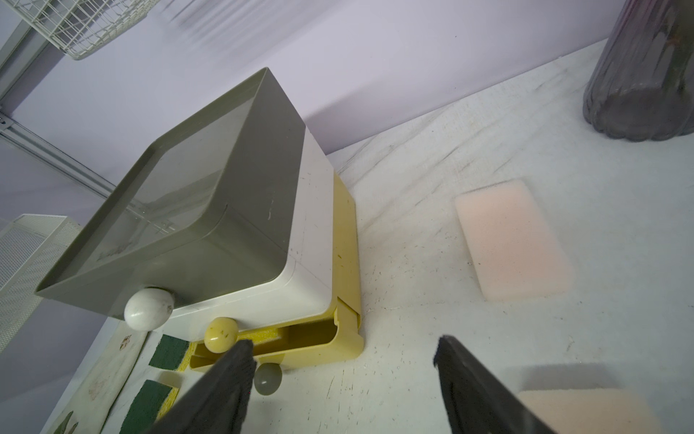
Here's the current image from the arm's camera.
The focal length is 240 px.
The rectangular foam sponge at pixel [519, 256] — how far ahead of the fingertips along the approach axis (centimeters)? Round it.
12 centimeters forward.
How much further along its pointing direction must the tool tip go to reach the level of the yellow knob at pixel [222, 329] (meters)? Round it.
Estimated 0.09 meters.
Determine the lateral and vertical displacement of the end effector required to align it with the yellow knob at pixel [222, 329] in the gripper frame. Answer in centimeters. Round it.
The sideways and vertical offset from the gripper's axis to the yellow knob at pixel [222, 329] is 11 centimeters left and 10 centimeters down.
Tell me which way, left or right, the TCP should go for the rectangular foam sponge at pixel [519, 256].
Right, I think.
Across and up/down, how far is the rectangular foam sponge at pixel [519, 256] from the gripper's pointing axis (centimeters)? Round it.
It's 16 centimeters right and 5 centimeters down in the gripper's frame.
